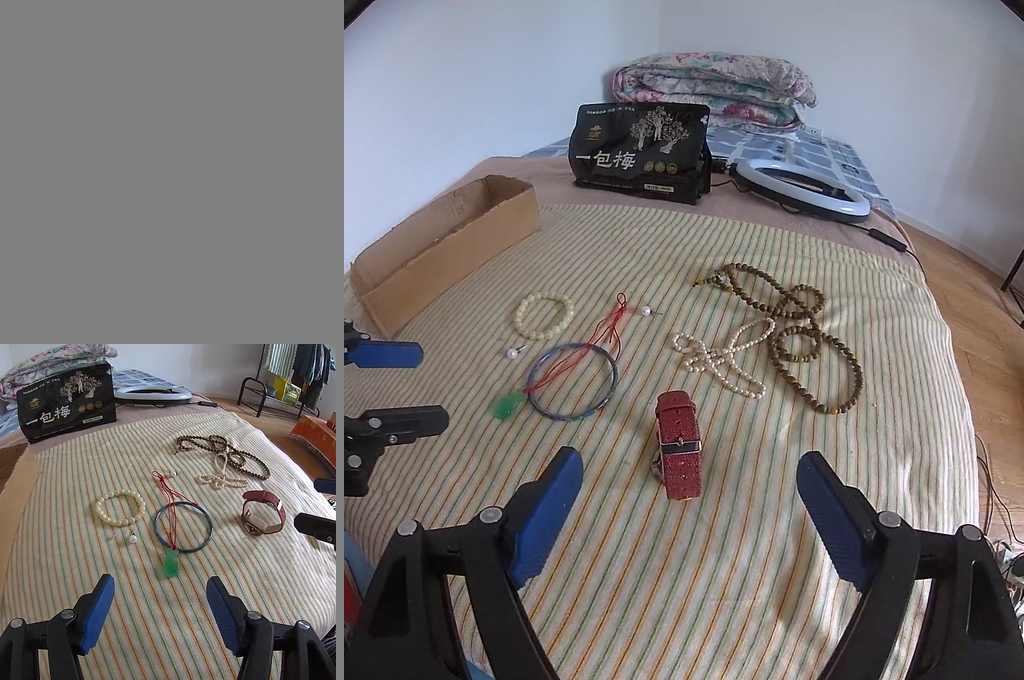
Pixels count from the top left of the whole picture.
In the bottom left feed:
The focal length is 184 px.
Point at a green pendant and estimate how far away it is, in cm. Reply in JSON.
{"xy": [170, 568], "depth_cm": 18.2}
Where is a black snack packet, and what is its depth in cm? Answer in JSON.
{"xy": [68, 412], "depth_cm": 31.5}
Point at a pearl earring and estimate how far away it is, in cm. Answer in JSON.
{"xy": [132, 538], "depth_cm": 19.6}
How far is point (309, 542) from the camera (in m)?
0.210
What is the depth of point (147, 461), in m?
0.274
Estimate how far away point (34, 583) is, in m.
0.164
